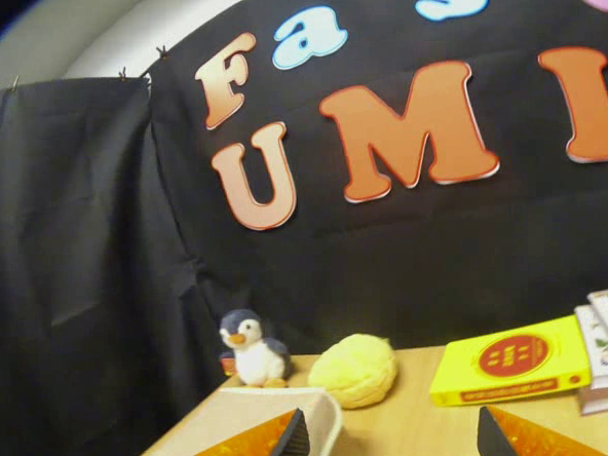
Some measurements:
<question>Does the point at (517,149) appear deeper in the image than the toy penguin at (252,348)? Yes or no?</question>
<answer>No</answer>
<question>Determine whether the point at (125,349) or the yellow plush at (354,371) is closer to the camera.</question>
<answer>The yellow plush at (354,371)</answer>
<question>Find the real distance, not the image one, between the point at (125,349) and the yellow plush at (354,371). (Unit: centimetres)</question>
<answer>84.4 centimetres</answer>
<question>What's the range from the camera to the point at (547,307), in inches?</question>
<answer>22.6 inches</answer>
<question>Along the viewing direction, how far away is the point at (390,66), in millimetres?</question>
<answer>703 millimetres</answer>
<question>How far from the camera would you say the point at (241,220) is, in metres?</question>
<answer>1.035 metres</answer>
